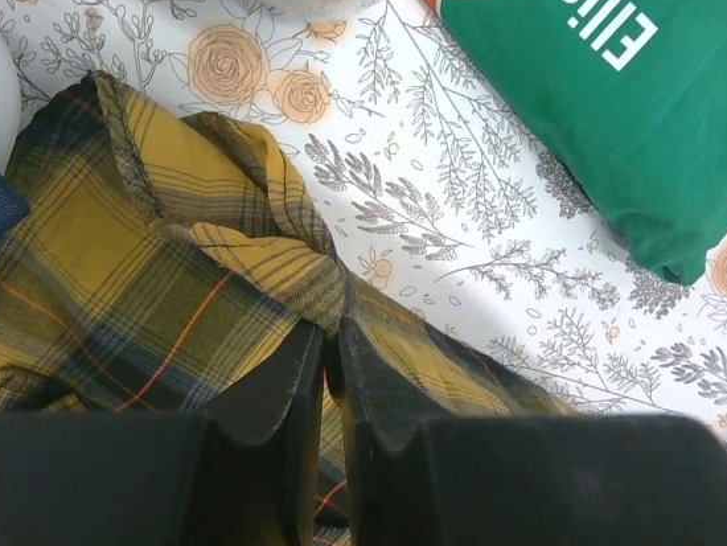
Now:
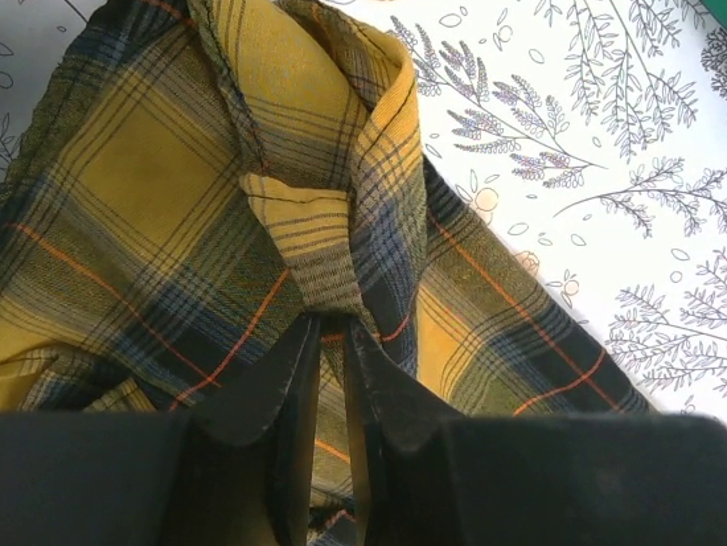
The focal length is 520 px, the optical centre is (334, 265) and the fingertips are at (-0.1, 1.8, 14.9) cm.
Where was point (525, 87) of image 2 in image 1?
[409, 187]
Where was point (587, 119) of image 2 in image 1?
[456, 211]
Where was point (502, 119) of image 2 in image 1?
[393, 209]
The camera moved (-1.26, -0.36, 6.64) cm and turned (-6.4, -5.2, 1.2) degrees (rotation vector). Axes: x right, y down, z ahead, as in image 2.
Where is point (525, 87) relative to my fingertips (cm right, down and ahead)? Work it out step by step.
Same point in image 1: (409, 187)
Lens distortion: small
Without the rotation = (409, 187) rotated by (6.4, 5.2, -1.2) degrees = (458, 122)
Shift in x = 458 - 525 = -67 px
Pixels from centre = 458 - 334 = 124 px
Depth = (focal length * move right - pixels from centre * move ahead) / shift = (520 * (-1.26) - 124 * 6.64) / (-67) = (-655.2 - 823.36) / (-67) = -1478.56 / (-67) = 22.1 cm
Right of the camera = (x - centre x) * depth / focal length = (525 - 334) * 22.1 / 520 = 8.1 cm
Down from the camera = (y - centre y) * depth / focal length = (87 - 265) * 22.1 / 520 = -7.6 cm
Offset = (right, down, depth) - fingertips = (8.1, -7.6, 22.1) - (-0.1, 1.8, 14.9) = (8.2, -9.4, 7.2) cm
Between the fingers? no
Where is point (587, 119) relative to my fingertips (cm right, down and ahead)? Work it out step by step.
Same point in image 1: (456, 211)
Lens distortion: small
Without the rotation = (456, 211) rotated by (6.4, 5.2, -1.2) degrees = (508, 146)
Shift in x = 508 - 587 = -79 px
Pixels from centre = 508 - 334 = 174 px
Depth = (focal length * move right - pixels from centre * move ahead) / shift = (520 * (-1.26) - 174 * 6.64) / (-79) = (-655.2 - 1155.36) / (-79) = -1810.56 / (-79) = 22.9 cm
Right of the camera = (x - centre x) * depth / focal length = (587 - 334) * 22.9 / 520 = 11.1 cm
Down from the camera = (y - centre y) * depth / focal length = (119 - 265) * 22.9 / 520 = -6.4 cm
Offset = (right, down, depth) - fingertips = (11.1, -6.4, 22.9) - (-0.1, 1.8, 14.9) = (11.2, -8.2, 8.0) cm
Between the fingers? no
